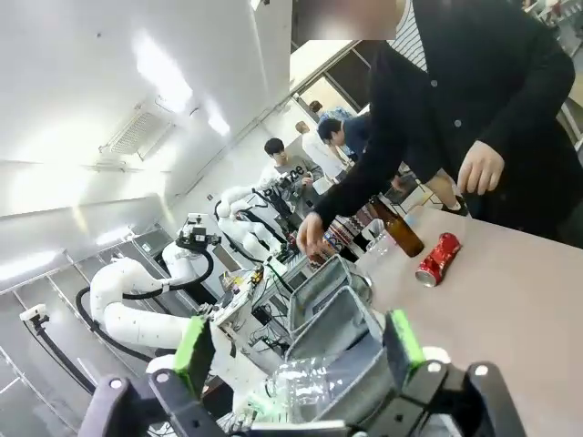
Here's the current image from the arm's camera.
> What is the depth value of the surface at 39,422? I need it in centimeters. Answer in a sentence.
From the lens, the surface at 39,422 is about 200.5 cm away.
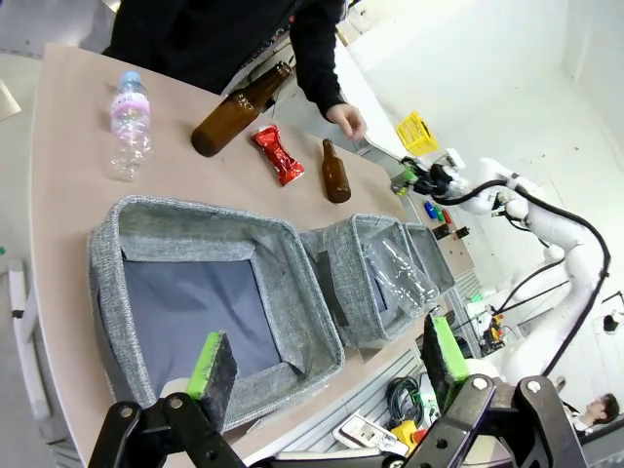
> What is the depth value of the surface at 235,282? I need it in centimeters. Answer in a sentence.
From the lens, the surface at 235,282 is about 46.4 cm away.
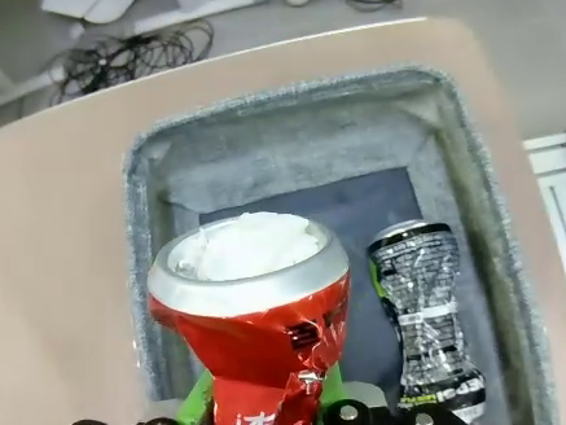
> What is the depth value of the surface at 513,264? I need it in centimeters. Answer in a sentence.
From the lens, the surface at 513,264 is about 24.5 cm away.
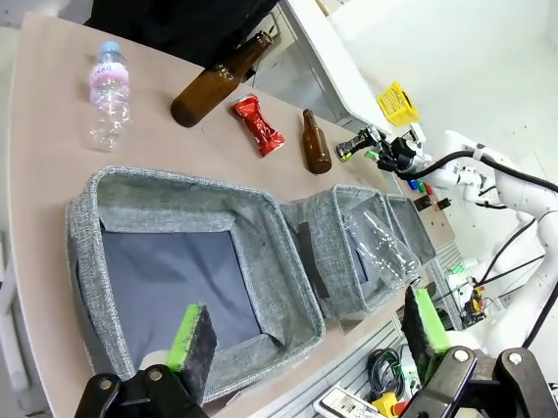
> What is the depth value of the surface at 385,75? I need it in centimeters. Answer in a sentence.
From the lens, the surface at 385,75 is about 257.1 cm away.
